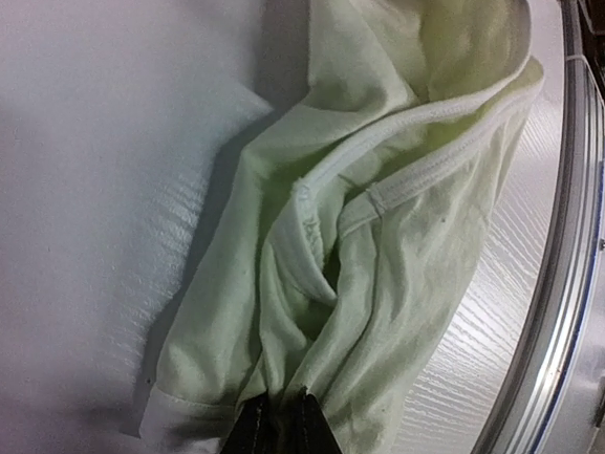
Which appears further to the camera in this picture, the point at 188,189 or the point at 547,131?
the point at 547,131

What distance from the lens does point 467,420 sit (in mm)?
162

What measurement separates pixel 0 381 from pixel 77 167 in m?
0.058

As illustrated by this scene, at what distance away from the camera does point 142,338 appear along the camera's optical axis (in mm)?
81

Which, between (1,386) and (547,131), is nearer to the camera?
(1,386)

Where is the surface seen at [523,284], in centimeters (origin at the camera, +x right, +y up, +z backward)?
(13.3, -3.4, -18.4)

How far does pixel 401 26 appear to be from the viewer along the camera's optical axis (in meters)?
0.116

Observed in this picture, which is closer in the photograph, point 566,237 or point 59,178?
point 59,178

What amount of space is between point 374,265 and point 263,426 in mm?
55

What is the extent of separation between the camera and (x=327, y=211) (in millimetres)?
99

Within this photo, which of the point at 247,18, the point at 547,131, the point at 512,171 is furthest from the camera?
the point at 547,131

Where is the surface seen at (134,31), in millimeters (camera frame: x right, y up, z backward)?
(-43, 51, -76)

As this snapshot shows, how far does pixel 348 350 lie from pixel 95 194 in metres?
0.079

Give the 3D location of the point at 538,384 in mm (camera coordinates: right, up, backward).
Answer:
(161, -105, -189)

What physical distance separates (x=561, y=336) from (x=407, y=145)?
209 mm

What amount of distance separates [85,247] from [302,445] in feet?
0.225

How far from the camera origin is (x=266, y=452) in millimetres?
81

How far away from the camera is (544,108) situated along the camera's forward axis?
20.4 cm

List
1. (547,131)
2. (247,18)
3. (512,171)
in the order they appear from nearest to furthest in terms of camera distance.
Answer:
(247,18)
(512,171)
(547,131)

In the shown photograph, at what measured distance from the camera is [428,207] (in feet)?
0.371

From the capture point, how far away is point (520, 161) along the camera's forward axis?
7.02 inches

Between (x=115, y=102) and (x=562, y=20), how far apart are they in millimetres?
412

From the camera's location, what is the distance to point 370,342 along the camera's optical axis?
9.9 centimetres
